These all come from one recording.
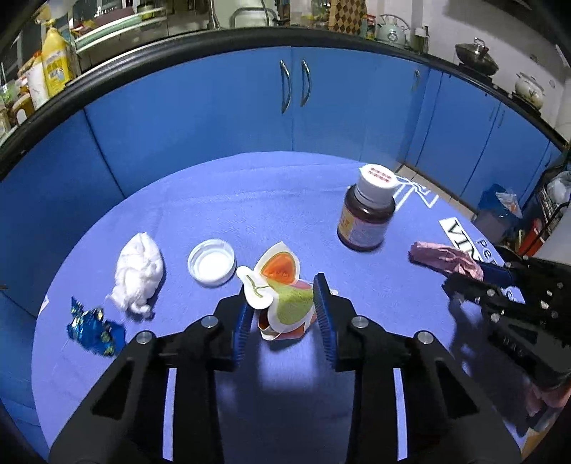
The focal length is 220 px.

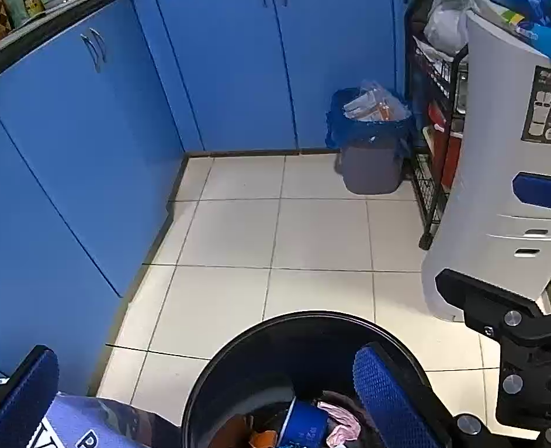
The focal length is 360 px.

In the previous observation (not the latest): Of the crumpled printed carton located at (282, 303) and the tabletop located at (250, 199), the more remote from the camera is the tabletop.
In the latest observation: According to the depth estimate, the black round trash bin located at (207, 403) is 30.2 cm from the camera.
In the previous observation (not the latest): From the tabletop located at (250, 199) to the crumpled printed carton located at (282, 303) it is 15.3 cm.
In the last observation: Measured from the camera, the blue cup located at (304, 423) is 40.8 cm away.
